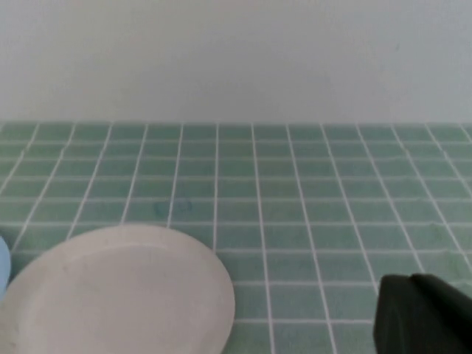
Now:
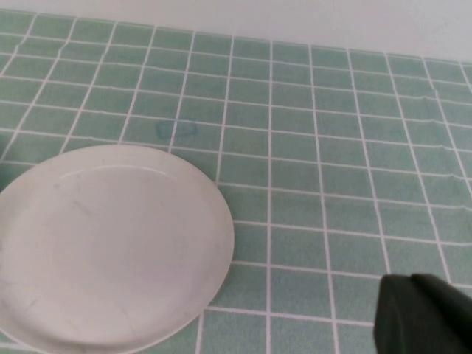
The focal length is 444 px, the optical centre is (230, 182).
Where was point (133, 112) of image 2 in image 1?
[132, 197]
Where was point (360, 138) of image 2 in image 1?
[342, 198]
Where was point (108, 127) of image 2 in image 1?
[110, 211]
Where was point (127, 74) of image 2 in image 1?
[124, 165]
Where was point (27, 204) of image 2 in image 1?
[38, 287]
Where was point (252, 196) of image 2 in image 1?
[248, 259]
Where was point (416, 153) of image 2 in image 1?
[396, 207]
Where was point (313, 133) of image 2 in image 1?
[298, 198]
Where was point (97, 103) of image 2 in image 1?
[99, 193]
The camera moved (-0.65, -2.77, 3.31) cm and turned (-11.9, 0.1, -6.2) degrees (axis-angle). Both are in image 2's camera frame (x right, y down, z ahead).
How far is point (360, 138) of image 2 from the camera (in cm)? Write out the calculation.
Match in image 1: (342, 198)
Lens distortion: small
Corrected for the turn = (342, 198) rotated by (11.9, -0.1, 6.2) degrees = (345, 117)
Parallax in y = 117 - 138 = -21 px
Pixels from centre = 117 - 182 = -65 px
Depth = (focal length * move down - pixels from centre * move ahead) / parallax = (444 * (-2.77) - (-65) * 3.31) / (-21) = (-1229.88 - (-215.15)) / (-21) = -1014.73 / (-21) = 48.3 cm
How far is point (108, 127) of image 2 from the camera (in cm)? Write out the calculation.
Match in image 1: (110, 211)
Lens distortion: small
Corrected for the turn = (110, 211) rotated by (11.9, -0.1, 6.2) degrees = (110, 105)
Parallax in y = 105 - 127 = -22 px
Pixels from centre = 105 - 182 = -77 px
Depth = (focal length * move down - pixels from centre * move ahead) / parallax = (444 * (-2.77) - (-77) * 3.31) / (-22) = (-1229.88 - (-254.87)) / (-22) = -975.01 / (-22) = 44.3 cm
